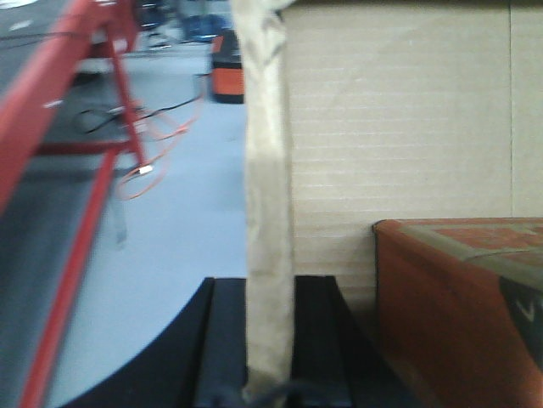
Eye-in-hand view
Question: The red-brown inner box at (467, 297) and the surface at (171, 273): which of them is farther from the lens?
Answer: The surface at (171, 273) is farther.

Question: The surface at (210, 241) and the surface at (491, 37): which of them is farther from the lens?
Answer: The surface at (210, 241) is farther.

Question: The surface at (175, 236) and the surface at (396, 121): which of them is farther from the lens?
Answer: The surface at (175, 236) is farther.

